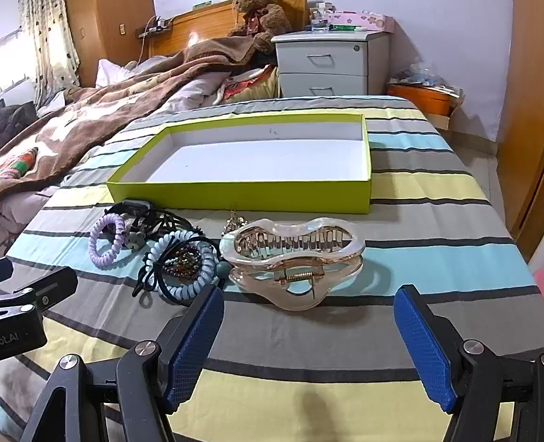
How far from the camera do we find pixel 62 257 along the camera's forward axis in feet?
0.821

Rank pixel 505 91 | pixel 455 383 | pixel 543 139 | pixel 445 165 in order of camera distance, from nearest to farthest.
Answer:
pixel 455 383 < pixel 445 165 < pixel 543 139 < pixel 505 91

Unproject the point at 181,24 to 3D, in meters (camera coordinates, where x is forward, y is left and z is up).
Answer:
(1.683, 0.710, 1.416)

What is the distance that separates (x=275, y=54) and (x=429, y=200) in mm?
1178

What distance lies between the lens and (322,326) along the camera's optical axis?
0.533 feet

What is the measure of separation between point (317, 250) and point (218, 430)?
0.410 feet

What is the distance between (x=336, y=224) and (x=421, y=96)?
1205 millimetres

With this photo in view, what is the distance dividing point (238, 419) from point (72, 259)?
23.1 cm

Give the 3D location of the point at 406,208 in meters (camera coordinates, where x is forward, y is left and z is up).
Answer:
(0.230, -0.115, 0.010)

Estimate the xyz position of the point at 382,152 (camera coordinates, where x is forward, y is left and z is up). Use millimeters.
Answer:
(310, -127, 80)

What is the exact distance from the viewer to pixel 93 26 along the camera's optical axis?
1.559 meters

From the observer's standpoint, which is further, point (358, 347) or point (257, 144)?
point (257, 144)

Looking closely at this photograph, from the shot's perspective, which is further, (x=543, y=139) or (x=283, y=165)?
(x=543, y=139)

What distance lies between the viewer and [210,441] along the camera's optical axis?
0.379 ft

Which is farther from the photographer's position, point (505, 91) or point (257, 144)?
point (505, 91)

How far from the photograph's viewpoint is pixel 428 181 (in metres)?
0.254

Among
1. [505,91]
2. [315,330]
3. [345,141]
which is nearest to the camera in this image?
[315,330]

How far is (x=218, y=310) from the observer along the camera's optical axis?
110mm

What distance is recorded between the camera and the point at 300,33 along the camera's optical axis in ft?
3.516

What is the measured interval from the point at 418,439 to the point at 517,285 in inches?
5.17

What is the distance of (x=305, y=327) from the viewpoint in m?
0.164

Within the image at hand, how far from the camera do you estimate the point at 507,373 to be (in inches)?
2.14

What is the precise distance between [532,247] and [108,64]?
263.3 cm
